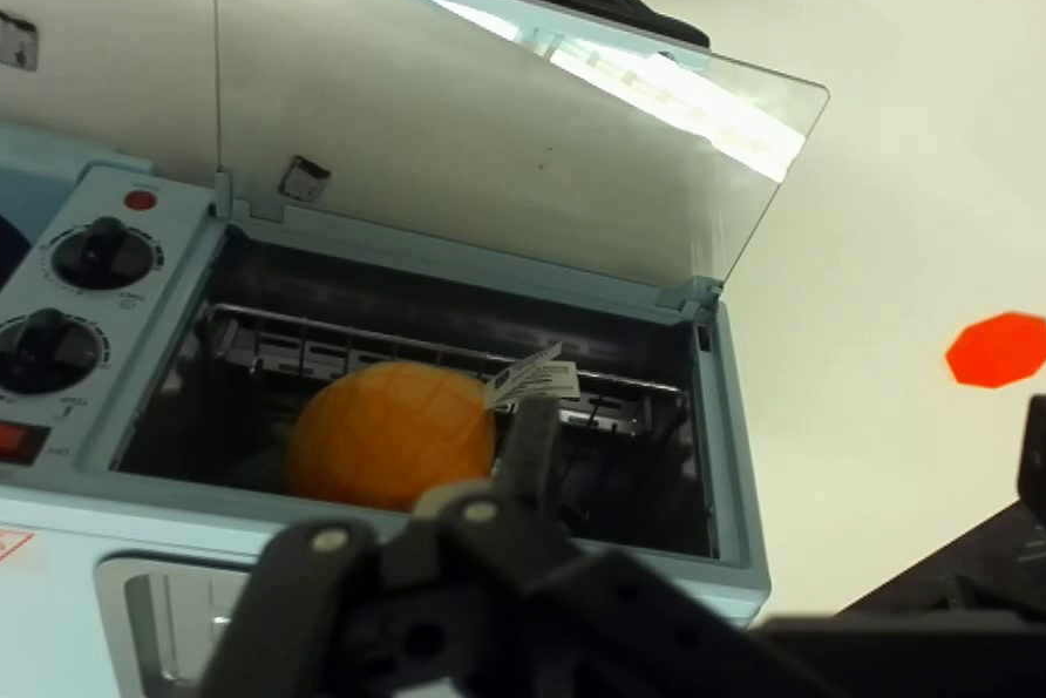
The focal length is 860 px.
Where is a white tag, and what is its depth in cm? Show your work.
Location: (510, 375)
Edge pixels: (483, 399), (559, 343)
Apparent size = √((559 - 483)² + (399 - 343)²) = 94 px
True size ≈ 4.4 cm
Depth = focal length · true size / apparent size = 860 · 4.4 / 94 = 40.3 cm
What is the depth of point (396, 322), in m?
0.49
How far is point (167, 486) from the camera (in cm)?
30.2
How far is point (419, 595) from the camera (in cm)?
11.2
